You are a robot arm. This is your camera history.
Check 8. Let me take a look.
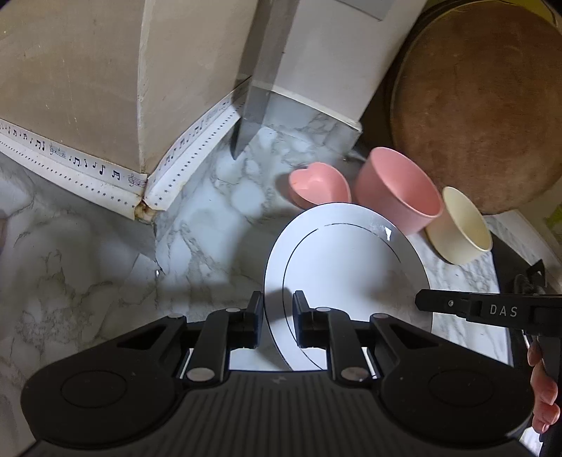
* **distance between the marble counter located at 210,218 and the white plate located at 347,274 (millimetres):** 129
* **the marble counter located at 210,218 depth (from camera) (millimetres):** 233
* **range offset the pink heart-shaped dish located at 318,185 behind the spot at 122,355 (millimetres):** 237
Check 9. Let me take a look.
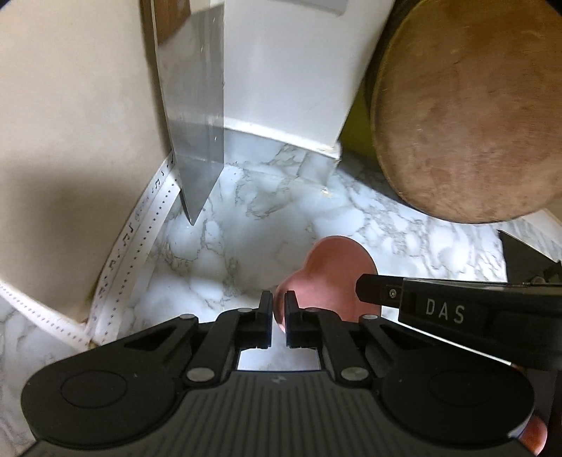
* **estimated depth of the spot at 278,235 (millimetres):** 275
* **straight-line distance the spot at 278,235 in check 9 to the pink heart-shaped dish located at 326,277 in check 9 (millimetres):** 110
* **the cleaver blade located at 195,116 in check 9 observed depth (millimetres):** 188
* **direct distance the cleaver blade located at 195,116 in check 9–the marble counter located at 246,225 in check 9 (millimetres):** 125
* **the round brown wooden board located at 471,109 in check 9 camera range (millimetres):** 175
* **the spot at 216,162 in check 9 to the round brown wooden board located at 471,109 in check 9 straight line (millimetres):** 271
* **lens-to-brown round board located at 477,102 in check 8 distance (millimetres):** 230
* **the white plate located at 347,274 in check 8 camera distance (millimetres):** 196
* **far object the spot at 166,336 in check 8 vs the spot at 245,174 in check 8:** spot at 245,174 in check 8
